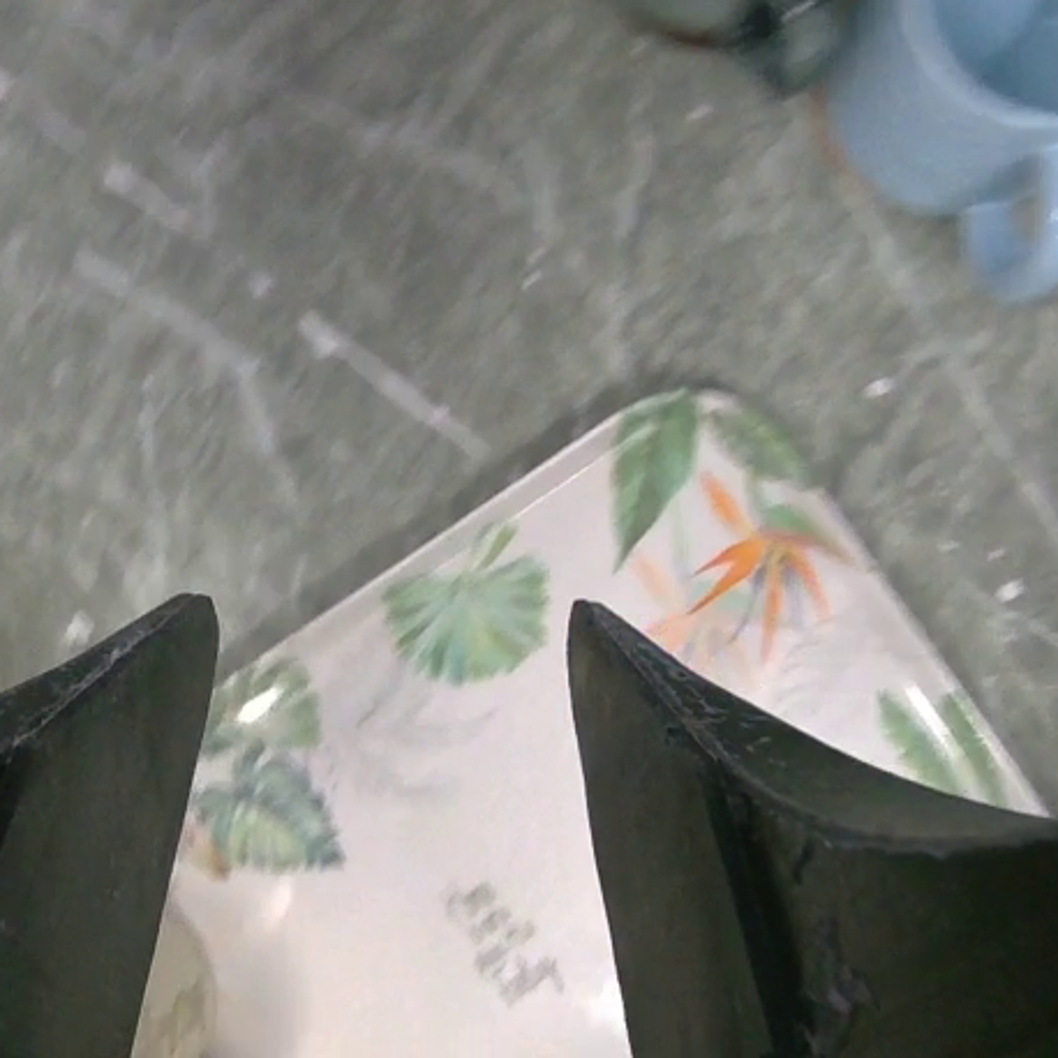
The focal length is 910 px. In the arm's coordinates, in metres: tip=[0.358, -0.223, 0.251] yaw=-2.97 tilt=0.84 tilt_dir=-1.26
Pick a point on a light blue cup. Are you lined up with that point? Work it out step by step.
Light blue cup: at (989, 63)
Where the gripper would land if lowered straight down: (523, 531)
Error right in the image ~ 0.172 m
Error up in the image ~ 0.175 m
Image right, in the arm's axes = (cos(yaw), sin(yaw)) = (cos(-2.97), sin(-2.97)) = (-0.985, -0.171)
Image up, in the arm's axes = (-sin(yaw), cos(yaw)) = (0.171, -0.985)
Move = error right * image right + error up * image up = 0.172 * (-0.985, -0.171) + 0.175 * (0.171, -0.985) = (-0.139, -0.202) m
Goal = tip + move = (0.358, -0.223) + (-0.139, -0.202) = (0.219, -0.425) m
Length of the move = sqrt((-0.139)**2 + (-0.202)**2) = 0.245 m
Lined up (within 0.02 m)? 0.245 >= 0.02, so no
